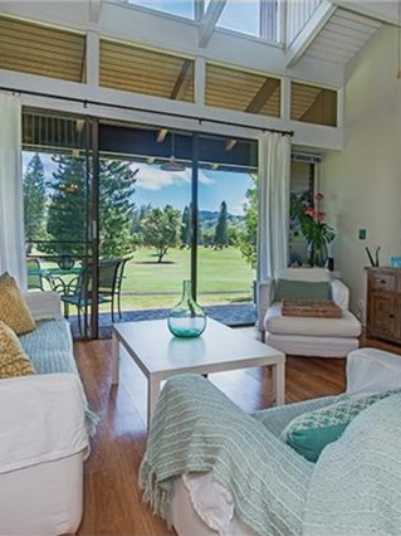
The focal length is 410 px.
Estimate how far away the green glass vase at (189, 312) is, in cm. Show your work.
Opposite edges: (186, 279), (186, 339)
True size ≈ 38.1 cm
Size in the image = 339 - 279 = 60 px
Depth = focal length * true size / size in the image = 410 * 38.1 / 60 = 260.4 cm
